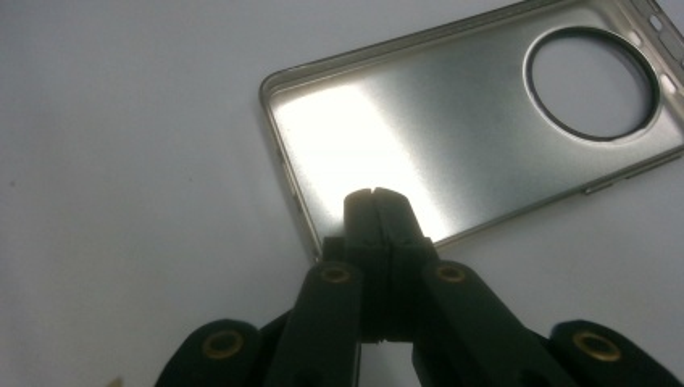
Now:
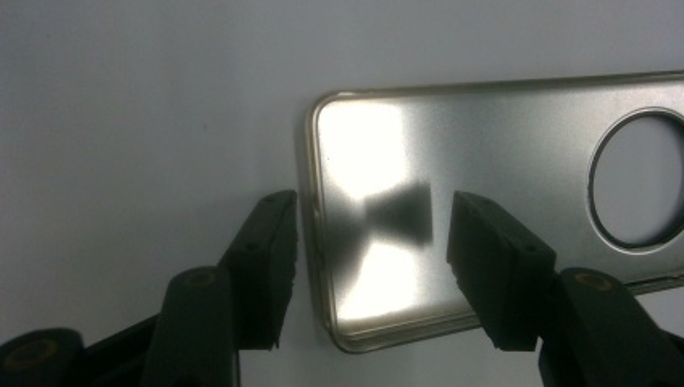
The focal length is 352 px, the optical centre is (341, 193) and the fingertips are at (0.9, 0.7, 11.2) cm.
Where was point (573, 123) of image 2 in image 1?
[493, 56]
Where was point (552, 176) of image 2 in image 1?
[495, 98]
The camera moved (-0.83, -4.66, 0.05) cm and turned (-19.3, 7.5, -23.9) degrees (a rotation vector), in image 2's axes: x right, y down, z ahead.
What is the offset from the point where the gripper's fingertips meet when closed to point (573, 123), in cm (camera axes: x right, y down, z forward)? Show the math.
Same point in image 1: (493, 56)
Lens distortion: small
Corrected for the turn = (493, 56) rotated by (19.3, -7.5, 23.9) degrees = (535, -9)
Disparity in y = -9 − 123 = -132 px
Pixels from centre = -9 − 193 = -202 px
Depth = (focal length × move down − pixels from centre × move ahead) / disparity = (352 × (-4.66) − (-202) × 0.05) / (-132) = (-1640.32 − (-10.1)) / (-132) = -1630.22 / (-132) = 12.4 cm
Right of the camera = (x − centre x) × depth / focal length = (573 − 341) × 12.4 / 352 = 8.2 cm
Down from the camera = (y − centre y) × depth / focal length = (123 − 193) × 12.4 / 352 = -2.5 cm
Offset = (right, down, depth) − fingertips = (8.2, -2.5, 12.4) − (0.9, 0.7, 11.2) = (7.3, -3.2, 1.2) cm
Is that point where the fingertips would close? no
